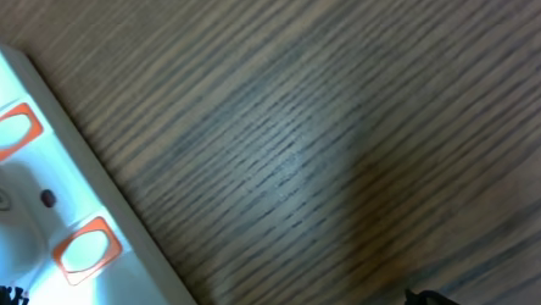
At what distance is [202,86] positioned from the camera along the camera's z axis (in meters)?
0.151

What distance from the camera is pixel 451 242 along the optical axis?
13.4 cm

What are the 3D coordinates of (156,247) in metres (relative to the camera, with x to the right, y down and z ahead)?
(-0.043, 0.036, 0.146)

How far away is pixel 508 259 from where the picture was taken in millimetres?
132

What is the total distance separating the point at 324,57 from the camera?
5.70 inches

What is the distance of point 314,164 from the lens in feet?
0.468

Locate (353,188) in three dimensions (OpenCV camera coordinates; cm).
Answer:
(2.8, 1.2, 14.0)

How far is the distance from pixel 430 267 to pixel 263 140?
7.0 cm

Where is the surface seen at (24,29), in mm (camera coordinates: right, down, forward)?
(-110, -55, 166)

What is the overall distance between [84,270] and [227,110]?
7.6 cm

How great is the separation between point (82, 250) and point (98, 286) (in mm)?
13

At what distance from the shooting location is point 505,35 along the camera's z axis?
0.449 feet

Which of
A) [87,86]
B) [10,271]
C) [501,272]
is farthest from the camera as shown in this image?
[87,86]

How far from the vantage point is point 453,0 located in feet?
0.459

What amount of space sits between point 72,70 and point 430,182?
146 millimetres

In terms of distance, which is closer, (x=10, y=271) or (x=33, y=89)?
(x=10, y=271)

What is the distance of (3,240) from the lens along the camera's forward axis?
0.103 meters

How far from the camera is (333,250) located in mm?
140

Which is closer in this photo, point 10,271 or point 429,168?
point 10,271

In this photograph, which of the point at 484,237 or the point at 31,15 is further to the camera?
the point at 31,15

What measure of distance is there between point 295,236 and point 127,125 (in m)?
0.079

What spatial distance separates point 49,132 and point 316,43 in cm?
10.3

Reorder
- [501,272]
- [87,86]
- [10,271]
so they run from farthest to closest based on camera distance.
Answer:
1. [87,86]
2. [501,272]
3. [10,271]
